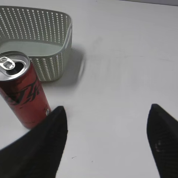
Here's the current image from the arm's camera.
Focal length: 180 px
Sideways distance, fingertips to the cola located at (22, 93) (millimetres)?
115 millimetres to the left
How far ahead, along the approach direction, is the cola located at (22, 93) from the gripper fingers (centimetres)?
12.4 centimetres
